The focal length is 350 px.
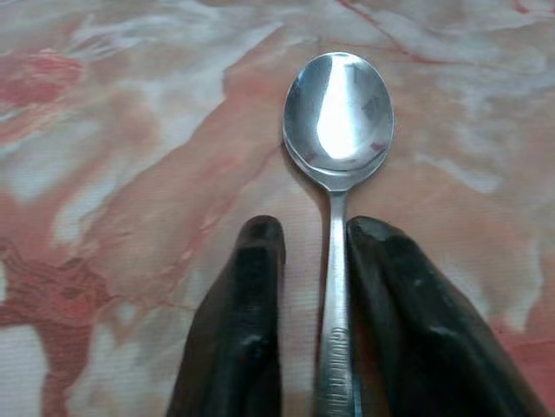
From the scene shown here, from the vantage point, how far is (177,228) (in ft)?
0.36

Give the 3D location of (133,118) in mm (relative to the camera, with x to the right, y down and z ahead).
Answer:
(-58, -34, 142)

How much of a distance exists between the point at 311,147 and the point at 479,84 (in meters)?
0.09

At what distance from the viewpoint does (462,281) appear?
10.0 cm

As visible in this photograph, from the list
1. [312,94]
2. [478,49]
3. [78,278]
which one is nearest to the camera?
[78,278]

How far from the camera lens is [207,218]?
11.3 centimetres

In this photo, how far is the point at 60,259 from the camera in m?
0.10

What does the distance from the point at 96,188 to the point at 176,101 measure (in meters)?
0.05

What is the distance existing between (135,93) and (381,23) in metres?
0.13

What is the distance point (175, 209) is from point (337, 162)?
59mm

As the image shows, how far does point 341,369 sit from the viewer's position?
0.279 ft

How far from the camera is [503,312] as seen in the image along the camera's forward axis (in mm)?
95

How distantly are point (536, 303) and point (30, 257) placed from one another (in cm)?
14.7

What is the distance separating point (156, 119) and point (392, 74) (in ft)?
0.35

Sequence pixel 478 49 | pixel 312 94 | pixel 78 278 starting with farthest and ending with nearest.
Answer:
pixel 478 49 → pixel 312 94 → pixel 78 278

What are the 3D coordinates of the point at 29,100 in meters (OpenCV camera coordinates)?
(-0.105, -0.044, 0.150)

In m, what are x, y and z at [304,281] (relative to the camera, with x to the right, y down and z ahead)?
(0.008, 0.022, 0.098)

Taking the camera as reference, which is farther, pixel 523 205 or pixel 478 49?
pixel 478 49

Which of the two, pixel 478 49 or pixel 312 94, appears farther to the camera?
pixel 478 49

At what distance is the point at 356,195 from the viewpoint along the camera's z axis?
12.0cm

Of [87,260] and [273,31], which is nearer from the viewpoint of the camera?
[87,260]

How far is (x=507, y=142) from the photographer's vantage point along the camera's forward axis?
0.442 feet

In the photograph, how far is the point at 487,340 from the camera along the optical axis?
62 mm
